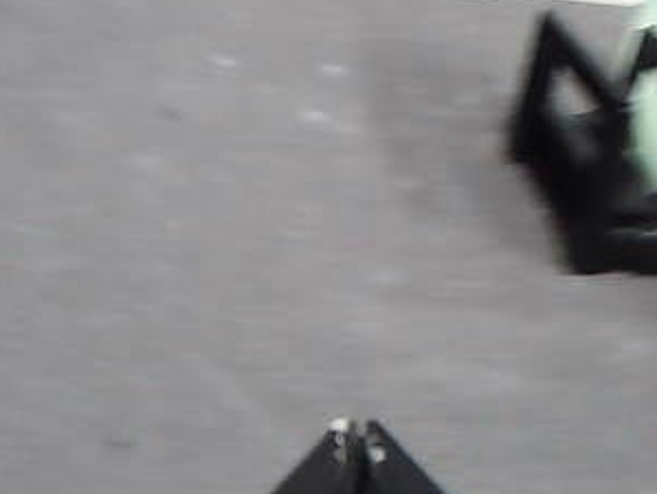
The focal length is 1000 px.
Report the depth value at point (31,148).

454 mm

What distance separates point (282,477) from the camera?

299 mm

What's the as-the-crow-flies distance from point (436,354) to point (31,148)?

213 mm

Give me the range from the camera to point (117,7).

629 mm

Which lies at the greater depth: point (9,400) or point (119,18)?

point (119,18)

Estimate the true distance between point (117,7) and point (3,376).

364 mm

